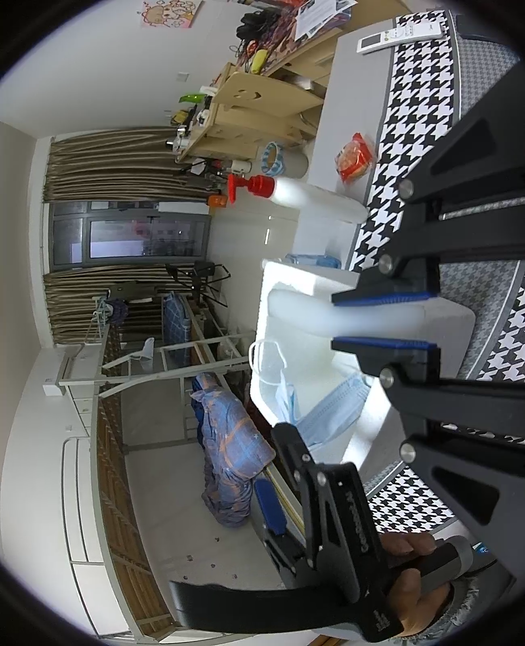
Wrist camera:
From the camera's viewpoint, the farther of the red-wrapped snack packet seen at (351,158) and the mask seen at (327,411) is the red-wrapped snack packet.
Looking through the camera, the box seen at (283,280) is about 0.229 metres away.
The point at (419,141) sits 0.217 metres from the camera.
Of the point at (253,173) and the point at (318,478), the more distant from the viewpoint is the point at (253,173).
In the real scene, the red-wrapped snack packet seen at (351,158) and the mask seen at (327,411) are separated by 0.341 metres, point to point.
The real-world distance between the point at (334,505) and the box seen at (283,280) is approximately 0.188 metres.
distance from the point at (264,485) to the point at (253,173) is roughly 2.720 metres
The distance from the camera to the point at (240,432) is 1.327 metres.
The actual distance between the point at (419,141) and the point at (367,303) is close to 0.296 metres.
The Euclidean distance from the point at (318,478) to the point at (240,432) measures 1.362 metres.
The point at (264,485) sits 0.197 metres from the camera.
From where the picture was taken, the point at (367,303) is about 0.101 metres away.
